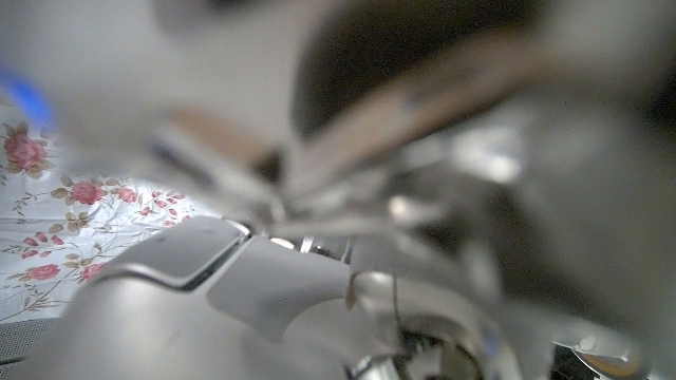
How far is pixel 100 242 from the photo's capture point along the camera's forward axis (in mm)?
554

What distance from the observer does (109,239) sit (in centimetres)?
56.0

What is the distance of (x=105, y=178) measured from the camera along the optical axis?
0.499 meters

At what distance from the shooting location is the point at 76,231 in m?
0.514

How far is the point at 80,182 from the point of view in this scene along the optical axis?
48.2 centimetres
